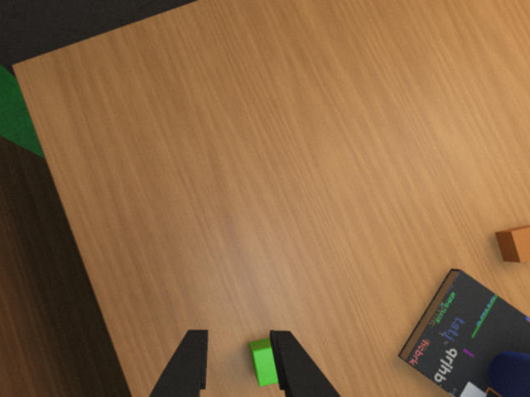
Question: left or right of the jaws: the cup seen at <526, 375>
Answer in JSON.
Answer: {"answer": "right"}

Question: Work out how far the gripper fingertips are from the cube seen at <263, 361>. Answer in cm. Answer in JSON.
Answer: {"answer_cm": 29.7}

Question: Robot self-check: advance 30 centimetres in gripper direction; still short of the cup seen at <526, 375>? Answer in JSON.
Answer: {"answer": false}

